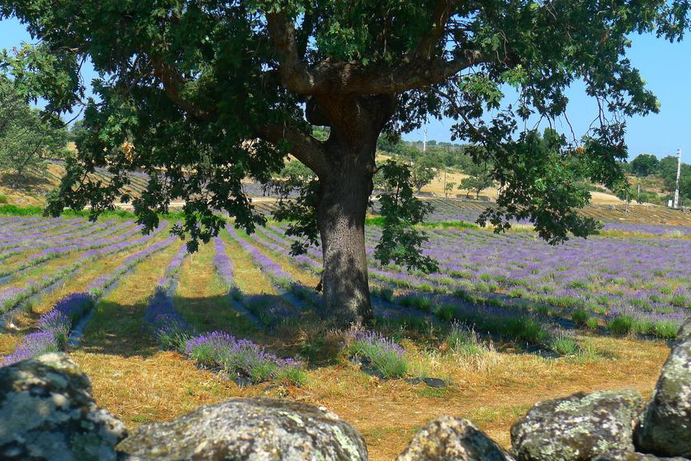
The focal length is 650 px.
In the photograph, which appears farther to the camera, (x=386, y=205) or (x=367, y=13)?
(x=386, y=205)

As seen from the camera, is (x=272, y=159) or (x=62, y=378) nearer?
(x=62, y=378)

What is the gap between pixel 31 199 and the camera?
73.0m

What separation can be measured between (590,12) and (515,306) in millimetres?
9631

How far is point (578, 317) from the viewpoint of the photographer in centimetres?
1833

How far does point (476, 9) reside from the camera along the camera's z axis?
12.8m

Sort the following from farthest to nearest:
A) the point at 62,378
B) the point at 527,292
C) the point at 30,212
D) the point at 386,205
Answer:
1. the point at 30,212
2. the point at 527,292
3. the point at 386,205
4. the point at 62,378

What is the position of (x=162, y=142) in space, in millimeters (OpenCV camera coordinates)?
(-3990, -1908, 14385)

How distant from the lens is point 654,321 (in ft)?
55.3

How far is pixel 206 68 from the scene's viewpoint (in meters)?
12.6

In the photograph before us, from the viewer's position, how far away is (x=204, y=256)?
3561 centimetres

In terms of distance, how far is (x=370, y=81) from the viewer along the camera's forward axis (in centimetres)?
1276

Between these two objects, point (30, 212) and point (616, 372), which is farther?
point (30, 212)

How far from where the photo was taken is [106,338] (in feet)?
47.3

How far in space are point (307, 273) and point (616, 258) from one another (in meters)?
19.4

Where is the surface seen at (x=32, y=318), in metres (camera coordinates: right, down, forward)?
(-7.65, 2.16, 16.14)

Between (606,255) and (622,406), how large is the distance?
36.6m

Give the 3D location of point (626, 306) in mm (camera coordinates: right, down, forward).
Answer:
(8910, 2398, 20565)

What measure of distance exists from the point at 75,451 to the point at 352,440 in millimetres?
2004

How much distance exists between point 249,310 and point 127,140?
250 inches

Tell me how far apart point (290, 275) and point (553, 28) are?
16.9m

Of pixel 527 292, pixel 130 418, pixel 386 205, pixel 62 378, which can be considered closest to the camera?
pixel 62 378

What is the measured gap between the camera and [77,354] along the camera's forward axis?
40.8 ft
